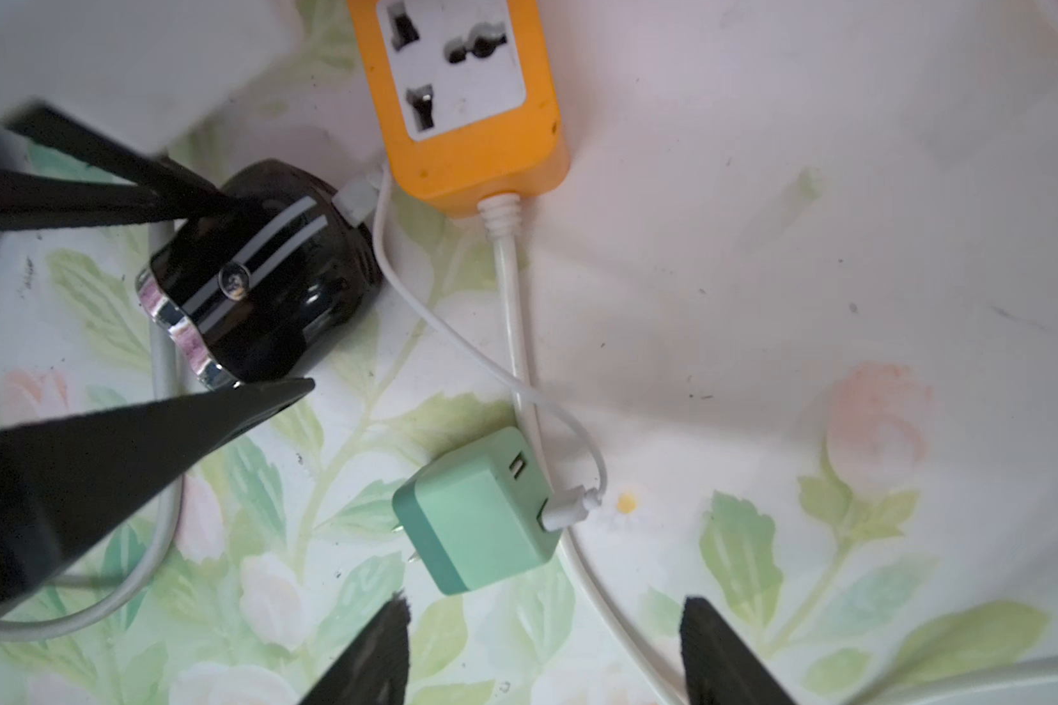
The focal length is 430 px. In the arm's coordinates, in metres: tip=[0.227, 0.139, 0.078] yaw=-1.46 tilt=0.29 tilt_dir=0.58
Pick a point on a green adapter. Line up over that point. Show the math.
Green adapter: pixel (474, 509)
Going straight down, the gripper lands at: (566, 512)
Gap right in the image ≈ -0.029 m
Gap up in the image ≈ 0.000 m
Image right, in the arm's axes = (cos(yaw), sin(yaw)) = (cos(-1.46), sin(-1.46)) = (0.111, -0.994)
Image up, in the arm's axes = (-sin(yaw), cos(yaw)) = (0.994, 0.111)
Move = gap right × image right + gap up × image up = -0.029 × (0.111, -0.994) + 0.000 × (0.994, 0.111) = (-0.003, 0.029) m
Goal = tip + move = (0.227, 0.139) + (-0.003, 0.029) = (0.224, 0.168) m
Length of the move = √((-0.003)² + 0.029²) = 0.029 m
Already lined up (within 0.02 m)? 0.029 ≥ 0.02, so no
